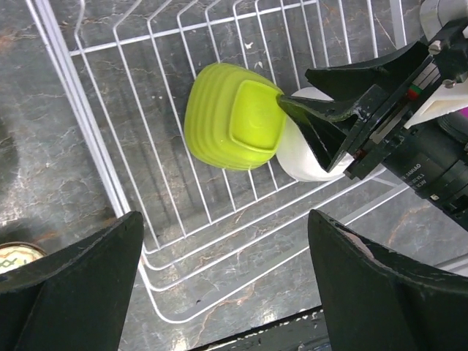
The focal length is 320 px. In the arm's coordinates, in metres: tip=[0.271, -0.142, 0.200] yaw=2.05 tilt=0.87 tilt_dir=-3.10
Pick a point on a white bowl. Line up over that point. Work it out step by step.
White bowl: pixel (297, 159)
Spot straight below the gripper: (142, 175)
Error right in the picture ~ 0.153 m
Error up in the picture ~ 0.014 m
Picture right, in the arm's axes = (cos(yaw), sin(yaw)) = (cos(2.05), sin(2.05)) = (-0.461, 0.887)
Picture up, in the arm's axes = (-sin(yaw), cos(yaw)) = (-0.887, -0.461)
Move = error right * picture right + error up * picture up = 0.153 * (-0.461, 0.887) + 0.014 * (-0.887, -0.461) = (-0.083, 0.129) m
Goal = tip + move = (0.271, -0.142) + (-0.083, 0.129) = (0.188, -0.013) m
Length of the move = sqrt((-0.083)**2 + 0.129**2) = 0.153 m
Lined up already (within 0.02 m)? 0.153 >= 0.02, so no
